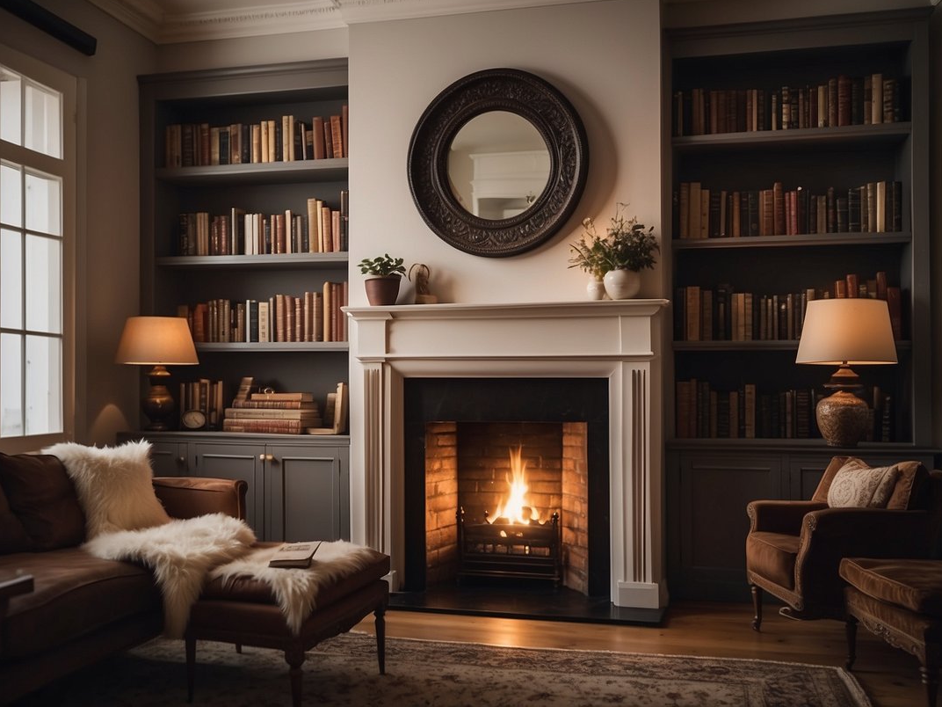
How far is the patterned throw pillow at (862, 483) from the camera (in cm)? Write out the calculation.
Opposite edges: (830, 483), (895, 483)
Real size ~ 27.0 cm
Size in the image = 895 - 830 = 65 px
Focal length ~ 910 px
Distance = focal length * real size / size in the image = 910 * 27.0 / 65 = 378.0 cm
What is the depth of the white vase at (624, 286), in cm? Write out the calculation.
Opposite edges: (603, 283), (640, 283)
Real size ~ 17.9 cm
Size in the image = 640 - 603 = 37 px
Distance = focal length * real size / size in the image = 910 * 17.9 / 37 = 440.2 cm
